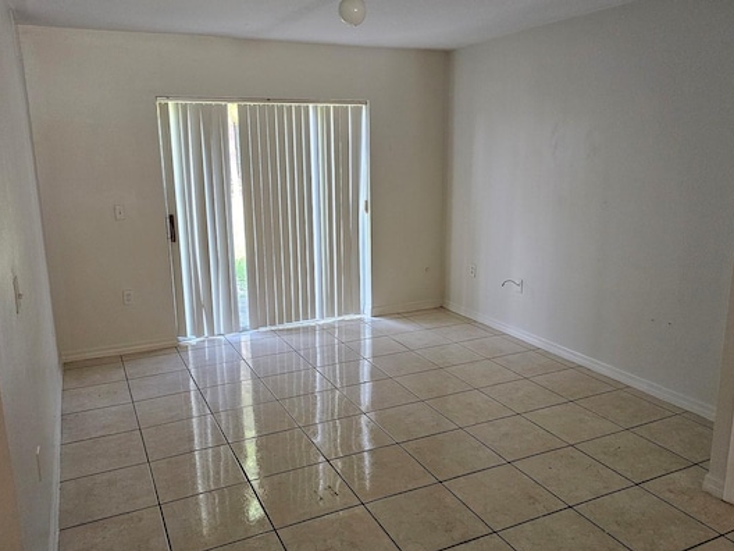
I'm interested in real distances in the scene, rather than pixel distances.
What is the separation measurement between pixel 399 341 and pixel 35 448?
9.53ft

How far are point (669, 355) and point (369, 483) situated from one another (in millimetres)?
1983

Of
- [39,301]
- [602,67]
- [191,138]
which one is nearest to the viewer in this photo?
[39,301]

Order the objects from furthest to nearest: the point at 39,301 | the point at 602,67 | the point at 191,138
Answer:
the point at 191,138 > the point at 602,67 > the point at 39,301

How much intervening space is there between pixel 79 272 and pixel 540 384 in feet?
10.7

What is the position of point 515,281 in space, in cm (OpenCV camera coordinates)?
(118, 5, 447)

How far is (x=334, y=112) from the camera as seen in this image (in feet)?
15.1

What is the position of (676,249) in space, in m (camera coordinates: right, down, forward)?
(1.75, -0.15, 3.20)

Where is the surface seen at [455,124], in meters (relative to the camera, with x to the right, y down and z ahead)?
(0.78, -1.33, 4.92)

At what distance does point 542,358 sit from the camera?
13.3 ft

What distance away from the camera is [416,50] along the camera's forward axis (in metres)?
4.78

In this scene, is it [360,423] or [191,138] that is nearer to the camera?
[360,423]

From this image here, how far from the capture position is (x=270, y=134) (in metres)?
4.37

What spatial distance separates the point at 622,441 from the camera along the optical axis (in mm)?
2895

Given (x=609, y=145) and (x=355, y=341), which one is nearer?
(x=609, y=145)

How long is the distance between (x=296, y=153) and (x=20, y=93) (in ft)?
6.51

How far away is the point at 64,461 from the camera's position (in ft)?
8.90

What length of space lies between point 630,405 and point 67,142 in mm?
3987

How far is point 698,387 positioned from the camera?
317 cm

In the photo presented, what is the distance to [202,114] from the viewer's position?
13.6 ft

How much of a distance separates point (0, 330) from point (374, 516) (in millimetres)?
1565

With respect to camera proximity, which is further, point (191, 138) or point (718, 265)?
point (191, 138)

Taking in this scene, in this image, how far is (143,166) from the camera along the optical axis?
4.01 m
